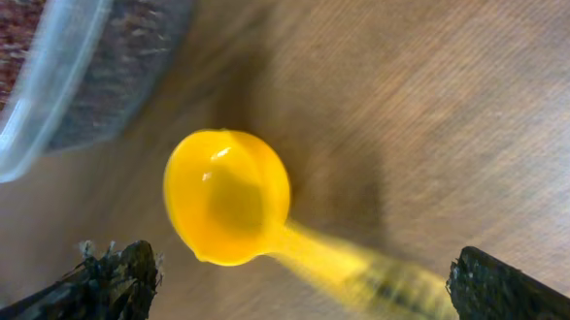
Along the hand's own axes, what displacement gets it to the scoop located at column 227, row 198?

0.042 metres to the left, then 0.022 metres down, then 0.065 metres forward

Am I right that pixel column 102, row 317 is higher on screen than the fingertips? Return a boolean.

False

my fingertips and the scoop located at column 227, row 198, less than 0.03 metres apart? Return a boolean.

False

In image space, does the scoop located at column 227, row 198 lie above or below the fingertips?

Above

